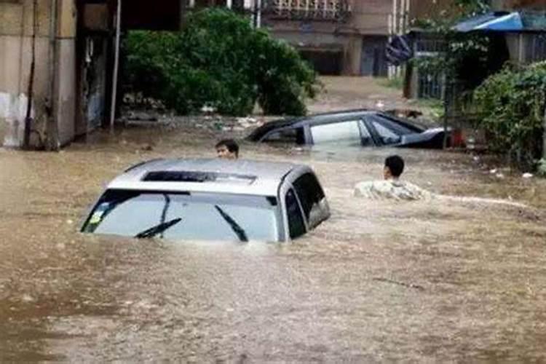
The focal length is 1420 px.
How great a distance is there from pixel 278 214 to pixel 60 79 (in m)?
10.7

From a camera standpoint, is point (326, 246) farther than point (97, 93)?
No

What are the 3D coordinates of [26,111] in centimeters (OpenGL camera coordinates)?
(-347, 99, -2003)

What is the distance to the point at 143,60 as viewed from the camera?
31.2 metres

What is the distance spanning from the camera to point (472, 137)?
24016mm

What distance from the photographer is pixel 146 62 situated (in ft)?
102

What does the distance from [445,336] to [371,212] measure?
5.53 m

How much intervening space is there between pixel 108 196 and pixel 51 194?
4777mm

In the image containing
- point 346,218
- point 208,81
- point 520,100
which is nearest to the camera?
point 346,218

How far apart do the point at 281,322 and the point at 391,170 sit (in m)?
6.03

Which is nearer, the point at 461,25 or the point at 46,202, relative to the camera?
the point at 46,202

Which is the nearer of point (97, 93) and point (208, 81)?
point (97, 93)

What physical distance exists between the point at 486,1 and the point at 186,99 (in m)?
7.15

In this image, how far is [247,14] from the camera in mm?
44812

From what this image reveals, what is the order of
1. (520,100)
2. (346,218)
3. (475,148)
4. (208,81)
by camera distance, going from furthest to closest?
(208,81), (475,148), (520,100), (346,218)

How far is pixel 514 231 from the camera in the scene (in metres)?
13.3

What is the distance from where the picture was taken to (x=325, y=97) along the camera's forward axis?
4294 cm

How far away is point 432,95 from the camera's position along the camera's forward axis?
42.6m

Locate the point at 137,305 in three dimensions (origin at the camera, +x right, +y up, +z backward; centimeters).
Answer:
(-81, -74, -855)

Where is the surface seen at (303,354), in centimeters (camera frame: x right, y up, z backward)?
(16, -88, -731)

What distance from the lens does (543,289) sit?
9.84 m

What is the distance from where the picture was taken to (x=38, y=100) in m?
20.0

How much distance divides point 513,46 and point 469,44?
1.96 metres
